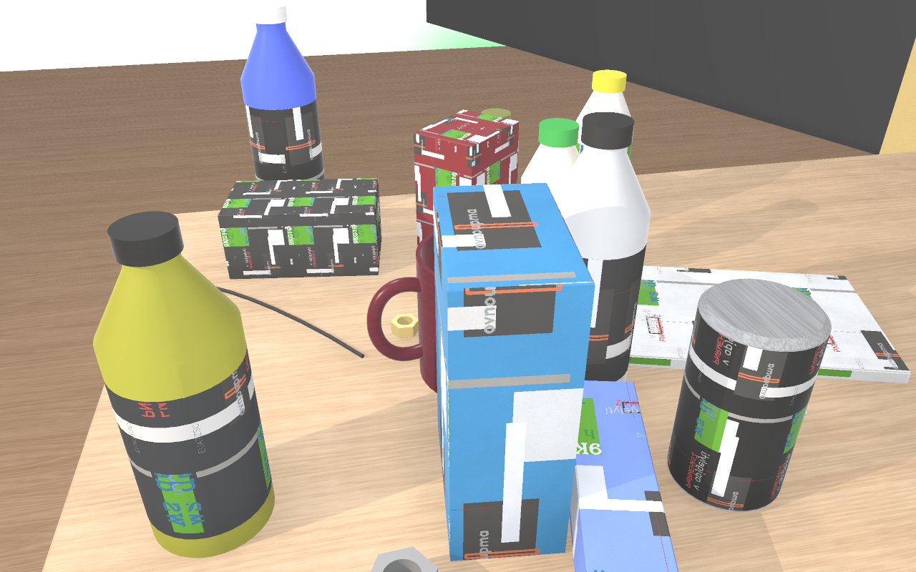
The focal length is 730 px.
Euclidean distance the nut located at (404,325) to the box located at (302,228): 135 millimetres
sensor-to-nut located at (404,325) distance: 565 millimetres
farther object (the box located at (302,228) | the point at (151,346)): the box located at (302,228)
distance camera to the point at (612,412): 433 millimetres
